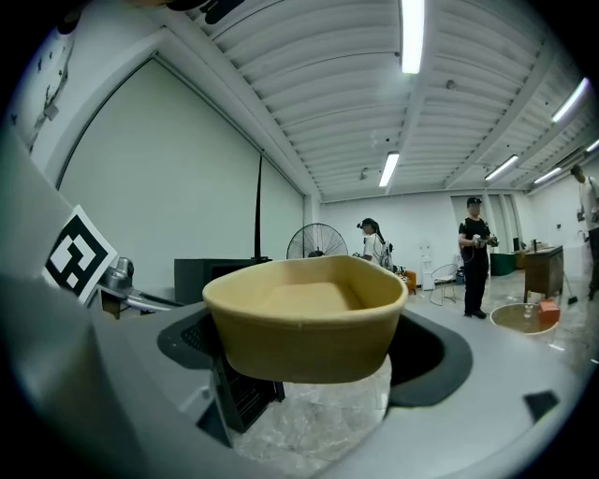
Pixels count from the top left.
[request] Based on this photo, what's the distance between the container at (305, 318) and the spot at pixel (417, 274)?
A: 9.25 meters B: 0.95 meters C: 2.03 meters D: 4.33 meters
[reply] D
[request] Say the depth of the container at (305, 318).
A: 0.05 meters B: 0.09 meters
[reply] A
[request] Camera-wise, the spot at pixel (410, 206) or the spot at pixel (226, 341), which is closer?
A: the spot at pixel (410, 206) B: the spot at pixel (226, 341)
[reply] B
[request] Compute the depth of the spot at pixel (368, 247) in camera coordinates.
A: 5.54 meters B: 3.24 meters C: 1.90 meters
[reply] C
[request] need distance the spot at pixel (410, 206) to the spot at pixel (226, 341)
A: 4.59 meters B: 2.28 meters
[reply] A
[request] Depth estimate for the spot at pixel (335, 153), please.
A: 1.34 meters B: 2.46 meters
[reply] B
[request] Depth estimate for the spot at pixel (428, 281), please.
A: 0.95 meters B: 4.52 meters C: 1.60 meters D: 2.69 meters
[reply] D
